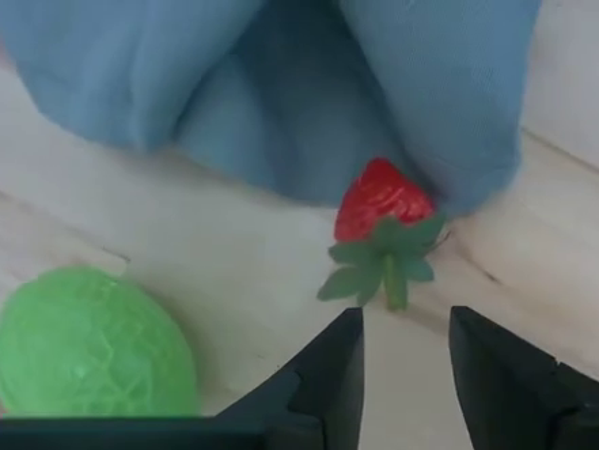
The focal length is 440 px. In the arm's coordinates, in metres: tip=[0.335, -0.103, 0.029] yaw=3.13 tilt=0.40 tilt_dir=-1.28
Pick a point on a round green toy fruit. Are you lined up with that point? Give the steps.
Round green toy fruit: at (87, 348)
Where the gripper would land: (411, 305)
Error right in the image ≈ -0.086 m
Error up in the image ≈ -0.009 m
Image right, in the arm's axes = (cos(yaw), sin(yaw)) = (cos(3.13), sin(3.13)) = (-1.000, 0.012)
Image up, in the arm's axes = (-sin(yaw), cos(yaw)) = (-0.012, -1.000)
Move = error right × image right + error up × image up = -0.086 × (-1.000, 0.012) + (-0.009) × (-0.012, -1.000) = (0.086, 0.008) m
Goal = tip + move = (0.335, -0.103) + (0.086, 0.008) = (0.421, -0.095) m
Length of the move = √(0.086² + 0.008²) = 0.086 m
Lined up (within 0.02 m)? 0.086 ≥ 0.02, so no
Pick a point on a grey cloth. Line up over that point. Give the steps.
Grey cloth: at (292, 87)
Where the gripper would land: (411, 305)
Error right in the image ≈ -0.041 m
Error up in the image ≈ 0.075 m
Image right, in the arm's axes = (cos(yaw), sin(yaw)) = (cos(3.13), sin(3.13)) = (-1.000, 0.012)
Image up, in the arm's axes = (-sin(yaw), cos(yaw)) = (-0.012, -1.000)
Move = error right × image right + error up × image up = -0.041 × (-1.000, 0.012) + 0.075 × (-0.012, -1.000) = (0.040, -0.075) m
Goal = tip + move = (0.335, -0.103) + (0.040, -0.075) = (0.375, -0.178) m
Length of the move = √(0.040² + (-0.075)²) = 0.085 m
Already lined up (within 0.02 m)? 0.085 ≥ 0.02, so no
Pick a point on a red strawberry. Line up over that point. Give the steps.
Red strawberry: at (389, 223)
Where the gripper would land: (411, 305)
Error right in the image ≈ -0.005 m
Error up in the image ≈ 0.026 m
Image right, in the arm's axes = (cos(yaw), sin(yaw)) = (cos(3.13), sin(3.13)) = (-1.000, 0.012)
Image up, in the arm's axes = (-sin(yaw), cos(yaw)) = (-0.012, -1.000)
Move = error right × image right + error up × image up = -0.005 × (-1.000, 0.012) + 0.026 × (-0.012, -1.000) = (0.005, -0.026) m
Goal = tip + move = (0.335, -0.103) + (0.005, -0.026) = (0.340, -0.129) m
Length of the move = √(0.005² + (-0.026)²) = 0.026 m
Already lined up (within 0.02 m)? 0.026 ≥ 0.02, so no
